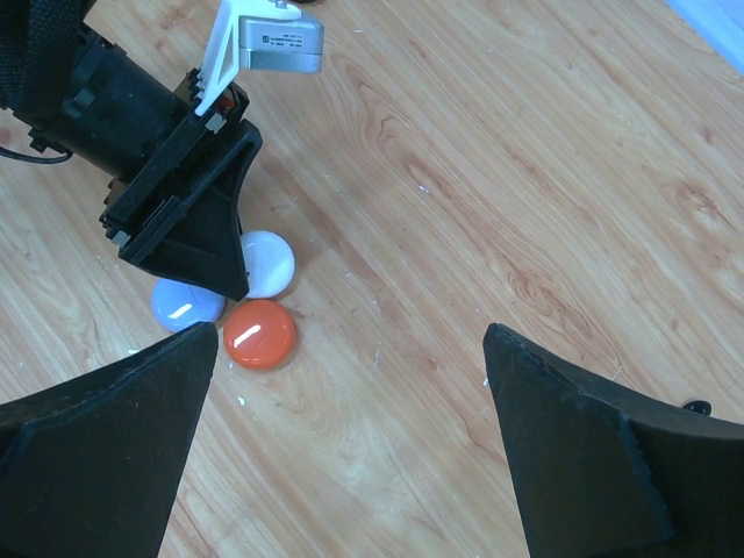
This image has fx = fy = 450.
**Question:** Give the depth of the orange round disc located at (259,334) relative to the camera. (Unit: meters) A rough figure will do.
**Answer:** Approximately 0.31 meters.

